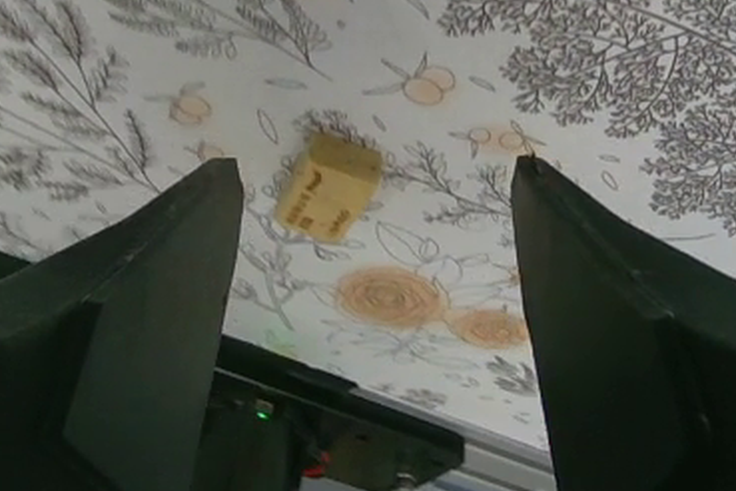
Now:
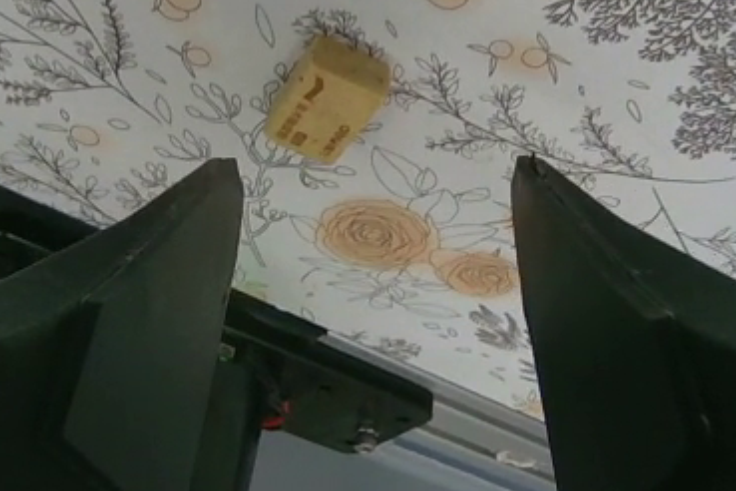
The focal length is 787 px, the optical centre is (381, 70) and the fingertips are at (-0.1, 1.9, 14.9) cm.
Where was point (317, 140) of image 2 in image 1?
[322, 223]
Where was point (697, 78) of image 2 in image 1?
[662, 150]
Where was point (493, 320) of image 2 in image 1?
[510, 369]
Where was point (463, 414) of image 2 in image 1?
[495, 455]
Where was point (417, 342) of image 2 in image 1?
[442, 391]
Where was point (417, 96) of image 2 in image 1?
[411, 178]
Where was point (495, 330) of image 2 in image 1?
[513, 378]
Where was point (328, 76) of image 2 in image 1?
[324, 170]
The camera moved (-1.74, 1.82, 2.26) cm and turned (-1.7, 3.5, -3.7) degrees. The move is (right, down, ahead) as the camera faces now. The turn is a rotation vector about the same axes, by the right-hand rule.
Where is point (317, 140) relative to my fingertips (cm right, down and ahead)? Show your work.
Same point in image 1: (322, 223)
Lens distortion: small
Without the rotation = (322, 223) rotated by (1.7, -3.5, 3.7) degrees = (265, 194)
Parallax in y = 194 - 140 = 54 px
Pixels from centre = 194 - 70 = 124 px
Depth = (focal length * move down - pixels from centre * move ahead) / parallax = (787 * 1.82 - 124 * 2.26) / 54 = (1432.34 - 280.24) / 54 = 1152.1 / 54 = 21.3 cm
Right of the camera = (x - centre x) * depth / focal length = (317 - 381) * 21.3 / 787 = -1.7 cm
Down from the camera = (y - centre y) * depth / focal length = (140 - 70) * 21.3 / 787 = 1.9 cm
Offset = (right, down, depth) - fingertips = (-1.7, 1.9, 21.3) - (-0.1, 1.9, 14.9) = (-1.6, 0.0, 6.4) cm
Is that point where the fingertips would close? no
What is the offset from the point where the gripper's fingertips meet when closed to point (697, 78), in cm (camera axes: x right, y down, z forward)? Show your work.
Same point in image 1: (662, 150)
Lens distortion: small
Without the rotation = (662, 150) rotated by (1.7, -3.5, 3.7) degrees = (603, 141)
Parallax in x = 603 - 697 = -94 px
Pixels from centre = 603 - 381 = 222 px
Depth = (focal length * move right - pixels from centre * move ahead) / parallax = (787 * (-1.74) - 222 * 2.26) / (-94) = (-1369.38 - 501.72) / (-94) = -1871.1 / (-94) = 19.9 cm
Right of the camera = (x - centre x) * depth / focal length = (697 - 381) * 19.9 / 787 = 8.0 cm
Down from the camera = (y - centre y) * depth / focal length = (78 - 70) * 19.9 / 787 = 0.2 cm
Offset = (right, down, depth) - fingertips = (8.0, 0.2, 19.9) - (-0.1, 1.9, 14.9) = (8.1, -1.7, 5.0) cm
Is that point where the fingertips would close? no
